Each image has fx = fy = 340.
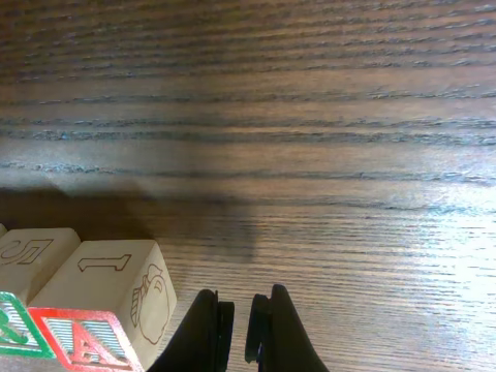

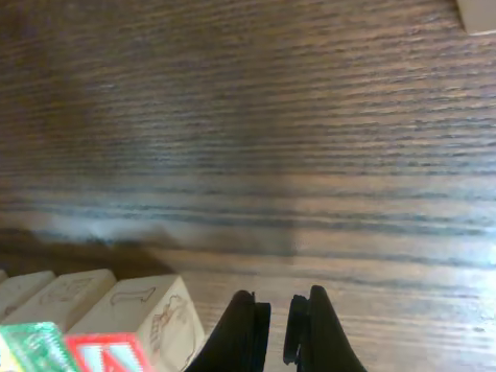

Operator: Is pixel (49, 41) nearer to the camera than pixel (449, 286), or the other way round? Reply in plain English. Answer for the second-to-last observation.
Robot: Pixel (49, 41), by the look of it.
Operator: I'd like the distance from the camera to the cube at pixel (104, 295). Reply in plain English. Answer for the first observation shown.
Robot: Maybe 9.0 centimetres.
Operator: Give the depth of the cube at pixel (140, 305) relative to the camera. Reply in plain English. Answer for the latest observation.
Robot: 11.3 centimetres, roughly.
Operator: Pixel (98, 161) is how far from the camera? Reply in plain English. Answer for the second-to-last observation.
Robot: Maybe 9.9 centimetres.
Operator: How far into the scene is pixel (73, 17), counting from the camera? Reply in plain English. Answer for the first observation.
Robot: Its depth is about 7.9 centimetres.
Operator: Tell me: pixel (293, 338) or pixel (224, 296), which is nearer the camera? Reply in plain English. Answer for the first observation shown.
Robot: pixel (293, 338)
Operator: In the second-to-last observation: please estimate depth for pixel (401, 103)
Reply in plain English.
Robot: Somewhere near 8.0 centimetres.
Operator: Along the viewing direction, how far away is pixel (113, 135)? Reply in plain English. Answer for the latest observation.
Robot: Depth: 11.4 centimetres.
